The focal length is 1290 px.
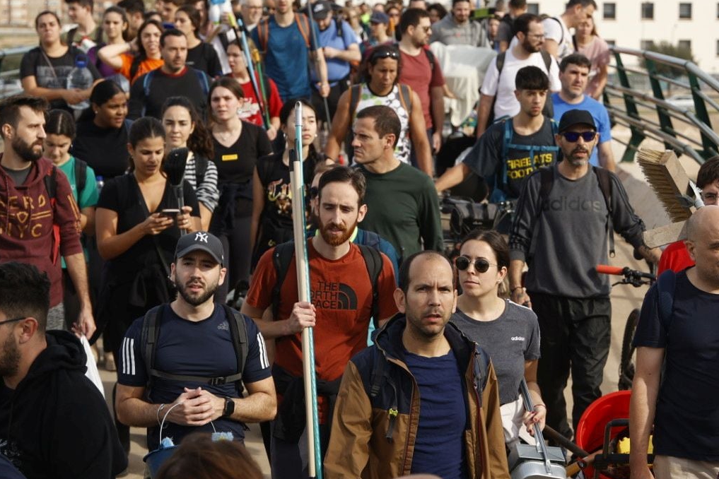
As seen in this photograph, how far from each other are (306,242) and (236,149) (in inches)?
101

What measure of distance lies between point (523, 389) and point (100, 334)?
3.98 meters

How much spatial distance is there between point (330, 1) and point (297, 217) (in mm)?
8759

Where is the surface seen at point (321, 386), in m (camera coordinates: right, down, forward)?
(-0.16, 0.61, 5.43)

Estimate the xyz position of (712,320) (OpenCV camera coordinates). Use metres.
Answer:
(1.30, 0.30, 4.73)

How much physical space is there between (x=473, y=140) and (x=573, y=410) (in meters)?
3.67

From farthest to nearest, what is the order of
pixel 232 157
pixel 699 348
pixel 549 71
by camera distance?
pixel 549 71 > pixel 232 157 > pixel 699 348

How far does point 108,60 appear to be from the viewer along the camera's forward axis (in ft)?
34.0

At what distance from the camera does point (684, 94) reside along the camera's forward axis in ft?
245

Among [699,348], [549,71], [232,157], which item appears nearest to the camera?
[699,348]

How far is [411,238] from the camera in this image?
6.43 m

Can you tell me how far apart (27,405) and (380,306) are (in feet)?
6.38

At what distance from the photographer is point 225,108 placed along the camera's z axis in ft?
26.1

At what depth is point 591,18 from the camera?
10716 millimetres

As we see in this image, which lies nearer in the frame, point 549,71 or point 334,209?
point 334,209

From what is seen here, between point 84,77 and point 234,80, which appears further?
point 84,77

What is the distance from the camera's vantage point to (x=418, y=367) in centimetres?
447

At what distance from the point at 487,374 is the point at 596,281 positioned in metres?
2.35

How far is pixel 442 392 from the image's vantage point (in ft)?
14.6

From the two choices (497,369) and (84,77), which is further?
(84,77)

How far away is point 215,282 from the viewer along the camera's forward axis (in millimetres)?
4984

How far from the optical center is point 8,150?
268 inches

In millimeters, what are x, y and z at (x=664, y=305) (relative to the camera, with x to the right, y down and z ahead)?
(1135, 246, 4780)
